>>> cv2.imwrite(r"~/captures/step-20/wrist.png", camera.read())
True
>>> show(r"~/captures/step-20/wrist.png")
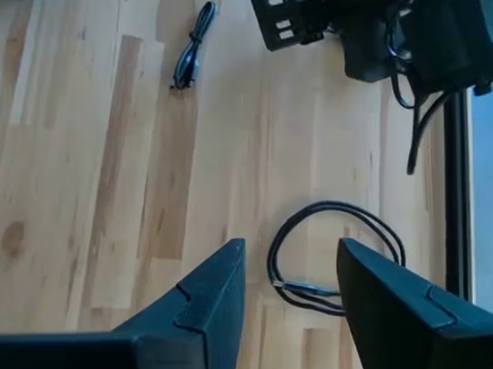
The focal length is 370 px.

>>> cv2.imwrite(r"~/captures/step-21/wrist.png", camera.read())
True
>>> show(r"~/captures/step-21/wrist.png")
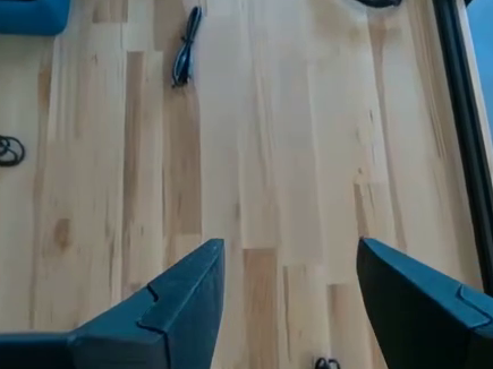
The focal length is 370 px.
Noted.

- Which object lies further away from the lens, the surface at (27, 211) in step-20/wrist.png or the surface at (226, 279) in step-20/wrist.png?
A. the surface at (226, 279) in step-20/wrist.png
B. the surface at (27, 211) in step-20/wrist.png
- B. the surface at (27, 211) in step-20/wrist.png
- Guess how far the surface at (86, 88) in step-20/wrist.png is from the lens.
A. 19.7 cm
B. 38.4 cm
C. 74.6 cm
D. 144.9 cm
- B. 38.4 cm
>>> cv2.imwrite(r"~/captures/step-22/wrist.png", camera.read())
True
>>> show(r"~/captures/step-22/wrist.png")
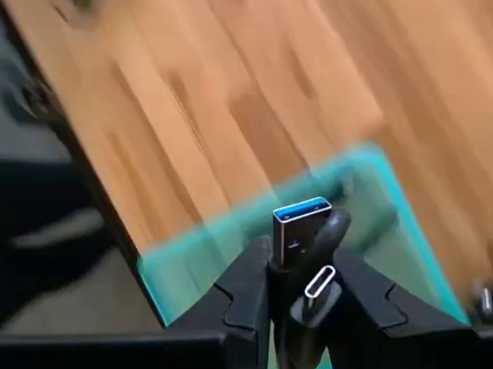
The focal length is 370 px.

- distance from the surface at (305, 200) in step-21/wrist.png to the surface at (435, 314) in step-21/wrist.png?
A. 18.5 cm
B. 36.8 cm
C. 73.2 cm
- B. 36.8 cm
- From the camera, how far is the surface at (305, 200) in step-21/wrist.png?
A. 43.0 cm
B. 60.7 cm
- A. 43.0 cm
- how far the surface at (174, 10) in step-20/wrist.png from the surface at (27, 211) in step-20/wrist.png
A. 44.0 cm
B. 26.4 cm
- B. 26.4 cm
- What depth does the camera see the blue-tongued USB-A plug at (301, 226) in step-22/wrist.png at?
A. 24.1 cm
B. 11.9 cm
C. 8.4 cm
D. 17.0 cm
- C. 8.4 cm
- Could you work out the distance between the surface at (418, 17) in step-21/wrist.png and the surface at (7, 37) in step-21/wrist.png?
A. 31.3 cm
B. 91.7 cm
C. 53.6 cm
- C. 53.6 cm
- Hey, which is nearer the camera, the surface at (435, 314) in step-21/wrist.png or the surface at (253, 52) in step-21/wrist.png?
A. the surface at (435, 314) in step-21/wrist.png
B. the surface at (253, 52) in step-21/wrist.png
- A. the surface at (435, 314) in step-21/wrist.png
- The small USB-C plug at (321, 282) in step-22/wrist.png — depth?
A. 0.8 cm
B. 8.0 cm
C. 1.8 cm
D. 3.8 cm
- B. 8.0 cm
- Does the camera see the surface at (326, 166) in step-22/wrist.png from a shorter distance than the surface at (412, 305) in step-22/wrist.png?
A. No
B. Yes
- A. No
